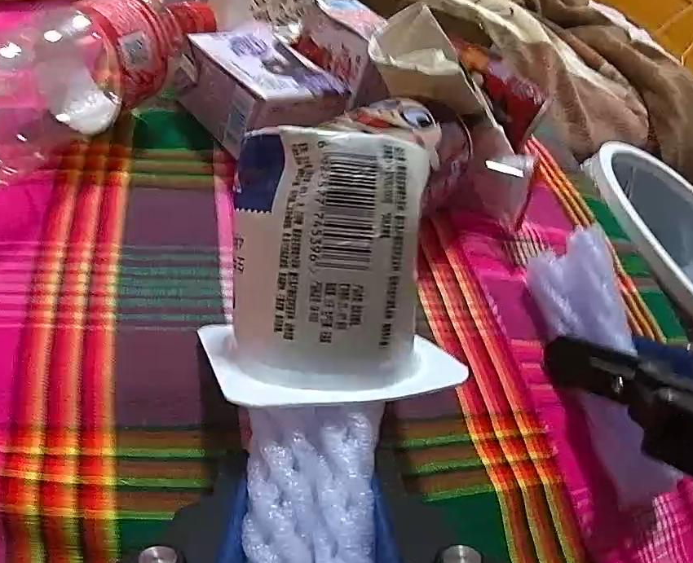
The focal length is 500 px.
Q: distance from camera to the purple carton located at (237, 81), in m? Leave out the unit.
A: 0.205
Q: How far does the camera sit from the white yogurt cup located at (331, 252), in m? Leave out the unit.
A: 0.110
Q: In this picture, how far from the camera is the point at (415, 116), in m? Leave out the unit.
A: 0.198
